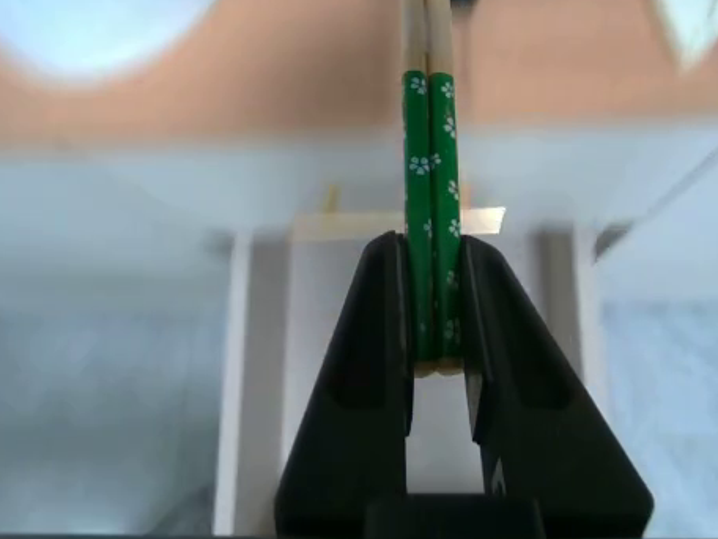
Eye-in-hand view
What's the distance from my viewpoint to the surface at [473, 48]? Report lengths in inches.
About 10.8 in from the camera.
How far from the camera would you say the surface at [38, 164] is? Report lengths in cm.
Estimated at 34.7 cm.
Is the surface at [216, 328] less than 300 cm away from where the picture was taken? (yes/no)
Yes.
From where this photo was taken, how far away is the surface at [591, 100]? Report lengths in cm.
26.0 cm or so.
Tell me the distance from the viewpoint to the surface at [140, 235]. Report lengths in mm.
The camera is 504 mm from the surface at [140, 235].
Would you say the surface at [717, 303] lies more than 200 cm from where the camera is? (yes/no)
No.
